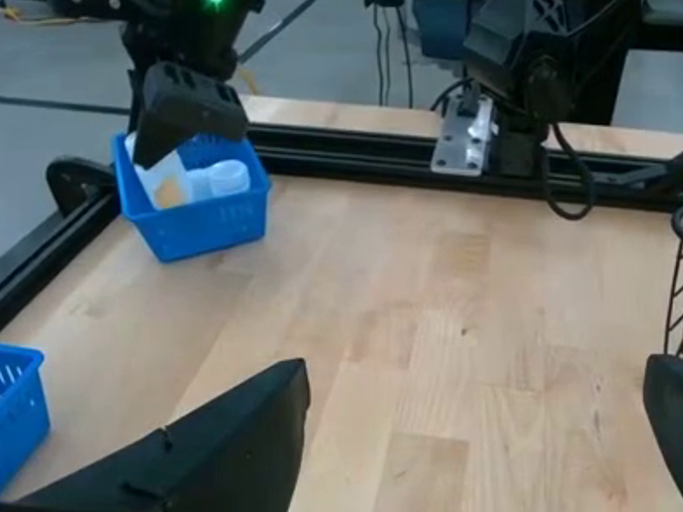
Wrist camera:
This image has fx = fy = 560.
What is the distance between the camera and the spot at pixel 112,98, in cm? Its depth is about 302 centimeters.
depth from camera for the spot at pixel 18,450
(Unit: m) Roughly 0.34 meters from the viewpoint.
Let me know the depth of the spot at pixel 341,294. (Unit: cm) Approximately 45 centimeters.
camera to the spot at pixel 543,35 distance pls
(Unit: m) 0.44 meters, roughly.
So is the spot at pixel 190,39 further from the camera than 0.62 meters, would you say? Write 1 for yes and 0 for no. 0
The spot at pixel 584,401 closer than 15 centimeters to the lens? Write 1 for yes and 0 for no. 0
